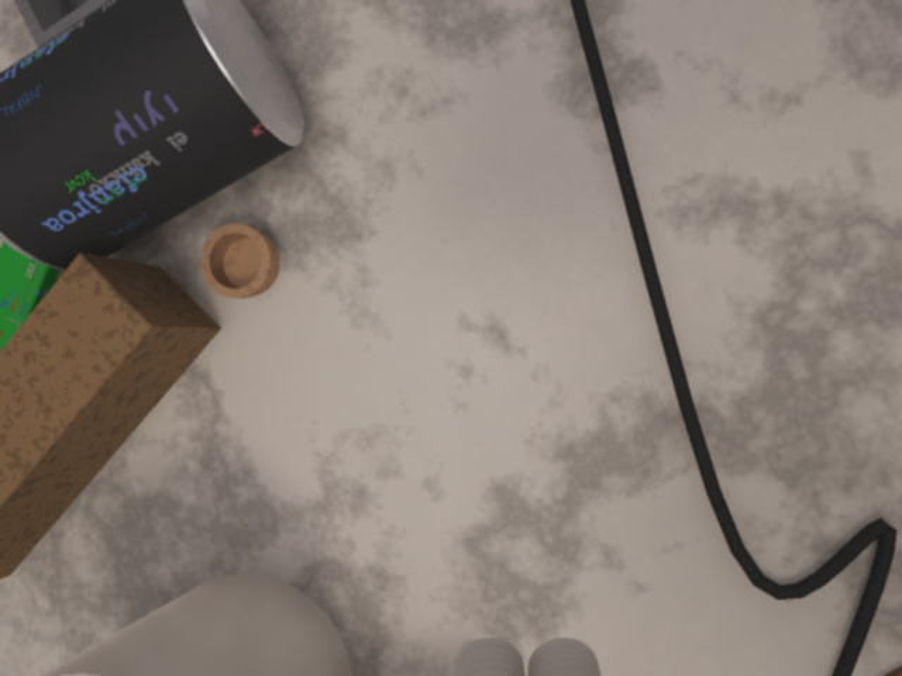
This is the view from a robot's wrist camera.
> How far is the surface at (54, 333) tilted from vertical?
approx. 90 degrees
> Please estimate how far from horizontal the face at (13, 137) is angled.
approx. 6 degrees
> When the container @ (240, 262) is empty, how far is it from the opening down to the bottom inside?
approx. 1.0 cm
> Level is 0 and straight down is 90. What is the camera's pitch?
approx. 79 degrees
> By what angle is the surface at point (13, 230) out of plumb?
approx. 46 degrees
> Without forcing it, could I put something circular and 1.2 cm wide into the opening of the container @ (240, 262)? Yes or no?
yes
